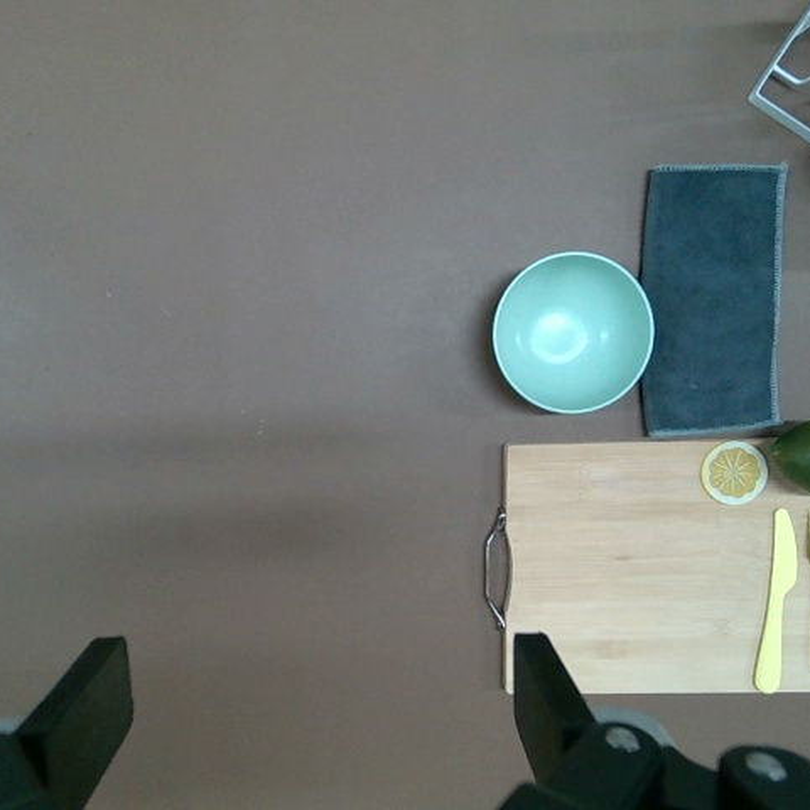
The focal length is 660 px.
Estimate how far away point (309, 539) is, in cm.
61.3
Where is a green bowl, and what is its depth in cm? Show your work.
Location: (574, 324)
Endpoints: (493, 332), (653, 332)
Size in pixels = 653 - 493 = 160 px
Actual size ~ 13.2 cm
Distance = focal length * actual size / size in pixels = 660 * 13.2 / 160 = 54.5 cm
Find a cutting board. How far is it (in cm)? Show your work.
Location: (642, 574)
Endpoints: (685, 441), (685, 692)
Size in pixels = 692 - 441 = 251 px
Actual size ~ 23.7 cm
Distance = focal length * actual size / size in pixels = 660 * 23.7 / 251 = 62.3 cm
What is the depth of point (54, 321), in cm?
60.1
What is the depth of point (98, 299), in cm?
59.9
